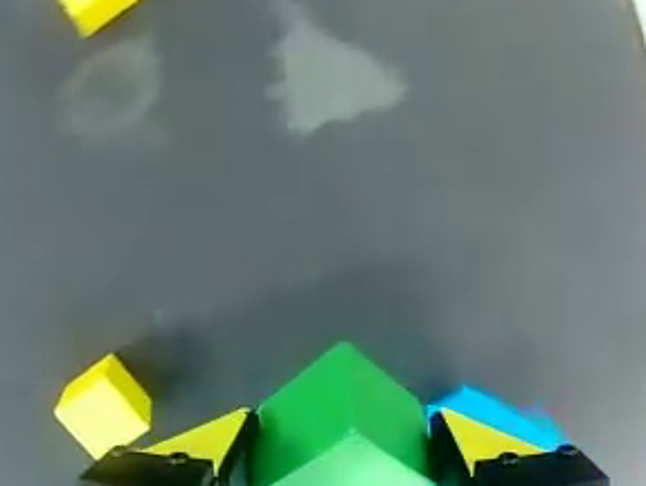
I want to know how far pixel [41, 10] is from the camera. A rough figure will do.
17cm

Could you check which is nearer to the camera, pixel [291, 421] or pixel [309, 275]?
pixel [291, 421]

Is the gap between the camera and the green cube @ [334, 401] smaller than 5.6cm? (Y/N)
N

